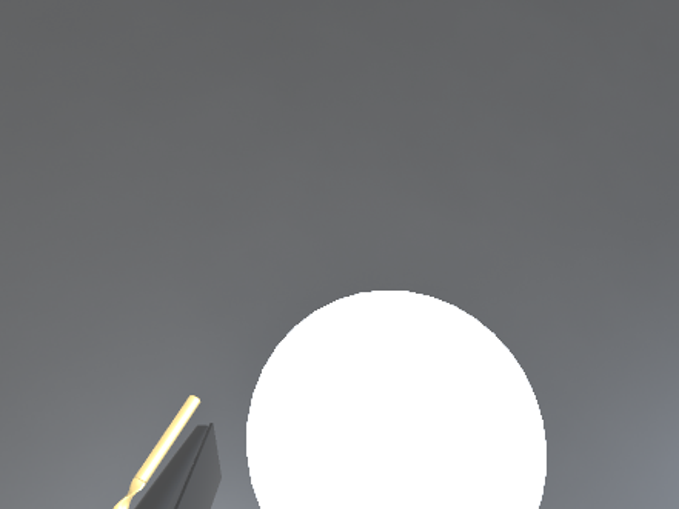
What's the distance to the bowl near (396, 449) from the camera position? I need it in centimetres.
about 20.9 centimetres
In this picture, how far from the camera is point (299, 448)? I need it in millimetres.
about 202 millimetres
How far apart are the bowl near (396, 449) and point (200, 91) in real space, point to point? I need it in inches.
about 5.1 inches
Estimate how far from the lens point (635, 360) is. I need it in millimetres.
about 244 millimetres
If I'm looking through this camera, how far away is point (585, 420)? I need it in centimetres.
about 23.0 centimetres
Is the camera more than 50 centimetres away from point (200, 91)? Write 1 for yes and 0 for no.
0
